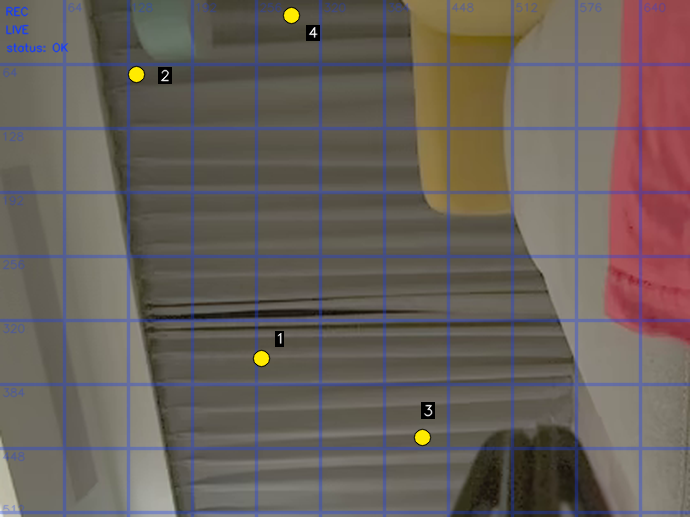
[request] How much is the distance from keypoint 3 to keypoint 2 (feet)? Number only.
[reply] 6.8
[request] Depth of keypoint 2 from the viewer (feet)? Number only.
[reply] 12.7
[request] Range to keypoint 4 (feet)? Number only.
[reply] 12.2
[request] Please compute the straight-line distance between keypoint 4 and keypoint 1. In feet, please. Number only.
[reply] 5.0
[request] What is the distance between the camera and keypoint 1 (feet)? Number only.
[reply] 13.2
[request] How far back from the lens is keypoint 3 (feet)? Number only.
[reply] 13.1
